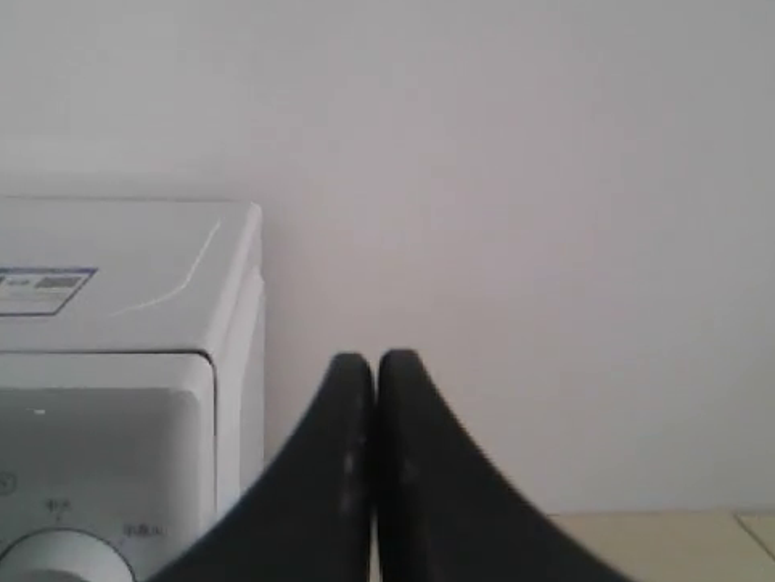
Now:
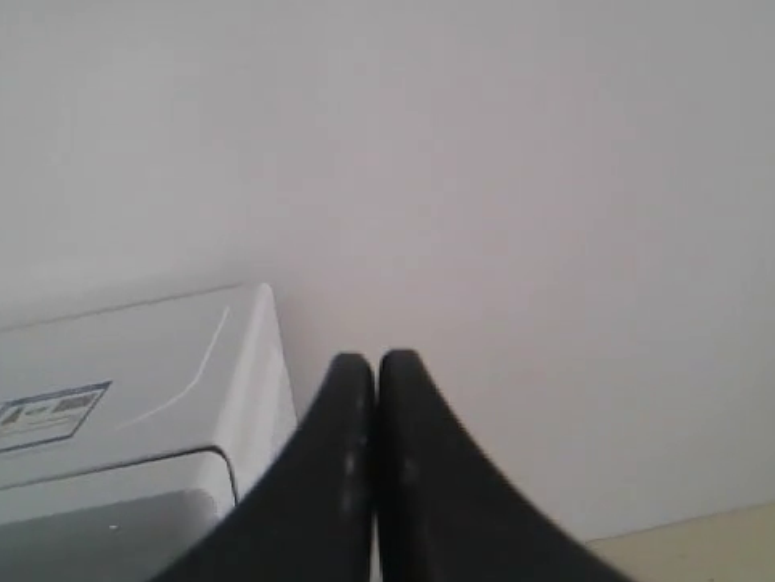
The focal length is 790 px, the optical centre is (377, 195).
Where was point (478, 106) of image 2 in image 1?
[504, 70]
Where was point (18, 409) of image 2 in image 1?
[0, 277]
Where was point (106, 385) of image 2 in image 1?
[92, 271]
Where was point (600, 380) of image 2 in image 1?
[563, 361]
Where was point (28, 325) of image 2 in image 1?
[10, 198]
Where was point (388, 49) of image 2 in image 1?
out of view
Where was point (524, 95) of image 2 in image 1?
[553, 68]
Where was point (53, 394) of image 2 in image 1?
[36, 270]
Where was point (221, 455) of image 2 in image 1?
[207, 360]
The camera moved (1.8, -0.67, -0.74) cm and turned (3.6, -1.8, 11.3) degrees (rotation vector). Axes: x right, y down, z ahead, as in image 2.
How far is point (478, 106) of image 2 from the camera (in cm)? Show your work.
Match in image 1: (504, 70)
Lens distortion: small
Without the rotation = (504, 70) rotated by (-3.6, 1.8, -11.3) degrees = (506, 95)
Parallax in x = 506 − 478 = 28 px
Pixels from centre = 506 − 377 = 129 px
Depth = (focal length × move right − pixels from centre × move ahead) / parallax = (790 × 1.8 − 129 × (-0.74)) / 28 = (1422 − (-95.46)) / 28 = 1517.46 / 28 = 54.2 cm
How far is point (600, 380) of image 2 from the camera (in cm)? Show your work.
Match in image 1: (563, 361)
Lens distortion: small
Without the rotation = (563, 361) rotated by (-3.6, 1.8, -11.3) degrees = (627, 372)
Parallax in x = 627 − 600 = 27 px
Pixels from centre = 627 − 377 = 250 px
Depth = (focal length × move right − pixels from centre × move ahead) / parallax = (790 × 1.8 − 250 × (-0.74)) / 27 = (1422 − (-185)) / 27 = 1607 / 27 = 59.5 cm
